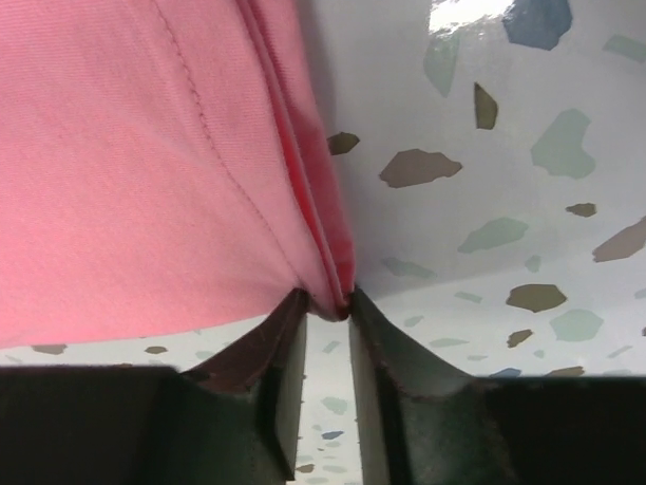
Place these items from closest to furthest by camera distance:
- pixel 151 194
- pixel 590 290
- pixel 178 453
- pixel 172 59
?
pixel 178 453 → pixel 172 59 → pixel 151 194 → pixel 590 290

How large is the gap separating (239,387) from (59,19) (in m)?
0.084

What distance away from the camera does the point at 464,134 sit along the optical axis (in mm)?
103

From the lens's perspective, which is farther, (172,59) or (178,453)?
(172,59)

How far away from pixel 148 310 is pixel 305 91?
0.101m

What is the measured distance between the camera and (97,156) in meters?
0.112

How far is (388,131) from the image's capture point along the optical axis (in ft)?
0.340

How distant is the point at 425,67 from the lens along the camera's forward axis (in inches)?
3.63

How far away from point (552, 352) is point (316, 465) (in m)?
0.186

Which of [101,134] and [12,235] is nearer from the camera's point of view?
[101,134]

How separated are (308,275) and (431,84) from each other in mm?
68

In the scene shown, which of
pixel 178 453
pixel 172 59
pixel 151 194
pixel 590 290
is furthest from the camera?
pixel 590 290

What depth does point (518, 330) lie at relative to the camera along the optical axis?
0.161m

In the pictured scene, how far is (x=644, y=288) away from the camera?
14.1cm

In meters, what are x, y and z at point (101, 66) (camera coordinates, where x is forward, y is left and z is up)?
(0.094, 0.050, 0.040)

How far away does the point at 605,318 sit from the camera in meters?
0.154

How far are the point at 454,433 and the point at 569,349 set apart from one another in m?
0.156

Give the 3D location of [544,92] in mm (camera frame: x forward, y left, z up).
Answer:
(95, -51, 35)

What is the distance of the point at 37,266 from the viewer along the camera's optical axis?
0.140 metres

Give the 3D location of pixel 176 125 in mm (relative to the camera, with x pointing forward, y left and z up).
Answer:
(103, 36, 29)

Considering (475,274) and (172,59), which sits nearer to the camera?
(172,59)

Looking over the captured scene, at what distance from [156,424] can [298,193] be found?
0.082 metres

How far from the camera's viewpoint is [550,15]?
84mm
